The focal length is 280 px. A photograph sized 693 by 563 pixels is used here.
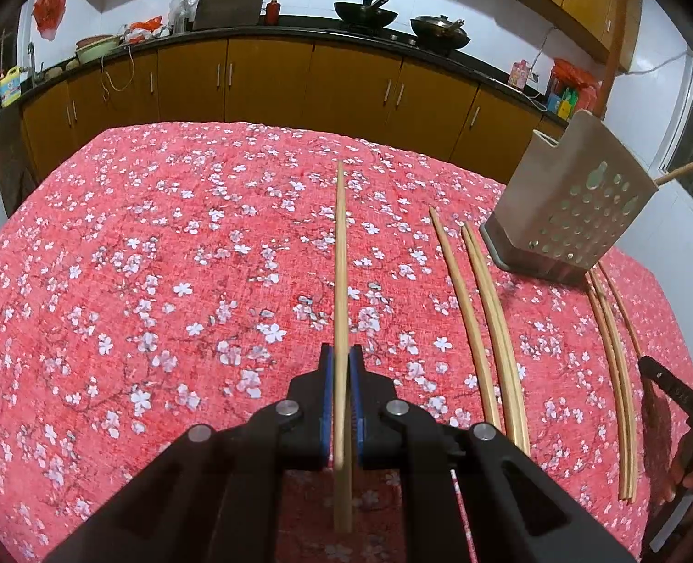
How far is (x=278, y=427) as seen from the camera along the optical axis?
0.065 m

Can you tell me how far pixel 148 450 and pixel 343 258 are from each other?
146mm

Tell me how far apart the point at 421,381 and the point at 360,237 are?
10.3 centimetres

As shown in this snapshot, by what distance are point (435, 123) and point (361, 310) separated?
4.339 ft

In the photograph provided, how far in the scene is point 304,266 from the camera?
16.4 cm

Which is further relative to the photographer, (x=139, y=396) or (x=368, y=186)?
(x=368, y=186)

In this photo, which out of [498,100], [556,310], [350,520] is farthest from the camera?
[498,100]

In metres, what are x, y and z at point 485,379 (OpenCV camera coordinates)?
(0.077, 0.054, 0.136)

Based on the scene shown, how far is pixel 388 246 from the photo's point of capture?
0.191 metres

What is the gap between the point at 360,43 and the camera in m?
0.861

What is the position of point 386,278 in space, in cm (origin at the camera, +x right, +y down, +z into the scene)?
(2.4, -0.2, 17.1)

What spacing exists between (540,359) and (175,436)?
214 mm

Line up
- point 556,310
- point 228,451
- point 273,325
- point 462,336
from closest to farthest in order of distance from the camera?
point 228,451
point 273,325
point 462,336
point 556,310

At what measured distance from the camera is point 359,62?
0.931m

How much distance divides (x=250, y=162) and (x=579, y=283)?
13.98 inches

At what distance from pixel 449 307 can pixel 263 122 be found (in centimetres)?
130.9

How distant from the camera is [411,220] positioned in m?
0.218

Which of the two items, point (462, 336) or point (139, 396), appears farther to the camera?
point (462, 336)

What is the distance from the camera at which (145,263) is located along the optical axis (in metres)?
0.140

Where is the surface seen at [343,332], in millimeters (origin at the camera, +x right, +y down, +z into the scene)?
(-1, 24, 134)

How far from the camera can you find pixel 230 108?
105.2 centimetres

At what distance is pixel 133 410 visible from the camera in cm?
8.9

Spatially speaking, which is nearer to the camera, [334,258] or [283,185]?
[334,258]
